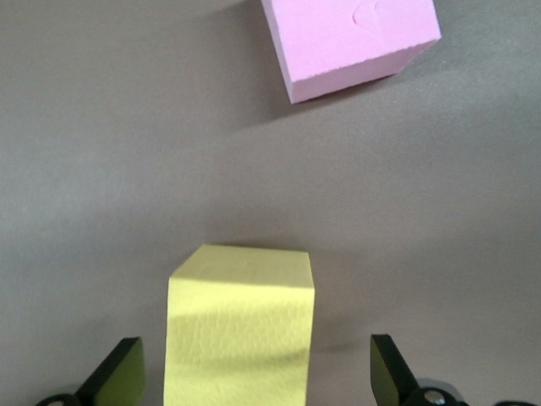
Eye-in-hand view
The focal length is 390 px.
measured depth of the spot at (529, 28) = 7.7in
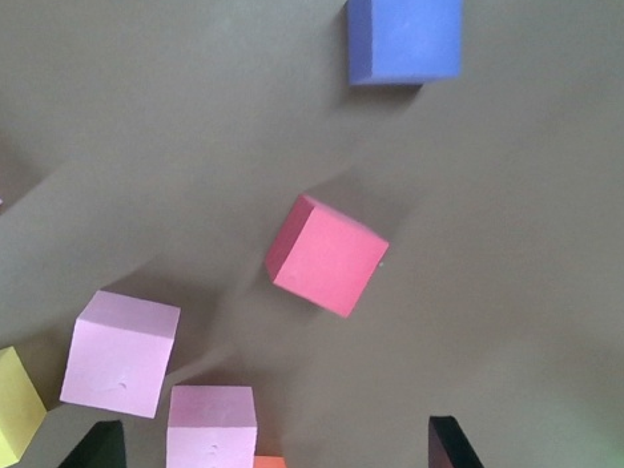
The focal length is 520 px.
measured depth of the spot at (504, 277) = 17.3in
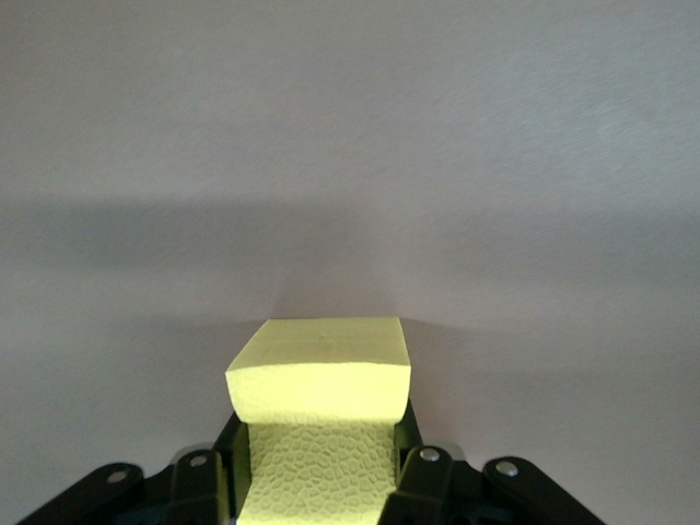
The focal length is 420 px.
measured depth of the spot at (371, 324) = 7.1in
